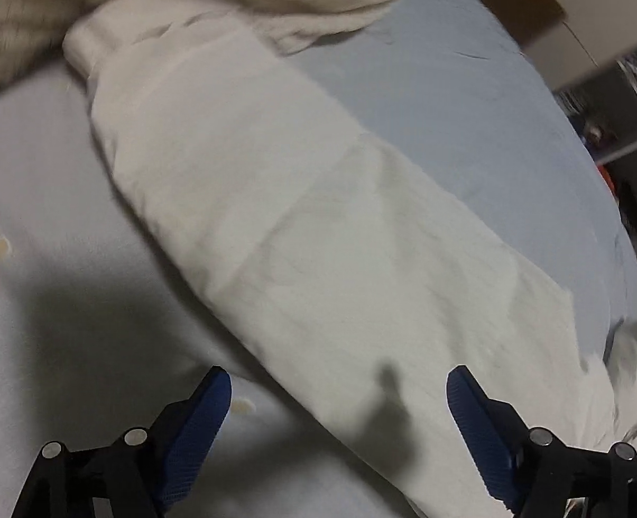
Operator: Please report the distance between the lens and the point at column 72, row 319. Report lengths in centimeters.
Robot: 13.0
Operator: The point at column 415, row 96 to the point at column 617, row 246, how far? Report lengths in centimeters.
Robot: 67.4
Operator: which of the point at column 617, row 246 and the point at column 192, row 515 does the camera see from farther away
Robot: point at column 617, row 246
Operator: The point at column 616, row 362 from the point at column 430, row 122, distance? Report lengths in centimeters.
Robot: 43.4
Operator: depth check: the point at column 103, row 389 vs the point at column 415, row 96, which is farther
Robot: point at column 415, row 96
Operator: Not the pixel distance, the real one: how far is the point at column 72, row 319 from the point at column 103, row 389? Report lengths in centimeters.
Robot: 3.9
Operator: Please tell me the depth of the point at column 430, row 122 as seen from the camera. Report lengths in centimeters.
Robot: 32.3
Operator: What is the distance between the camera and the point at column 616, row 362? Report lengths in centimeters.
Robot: 30.9
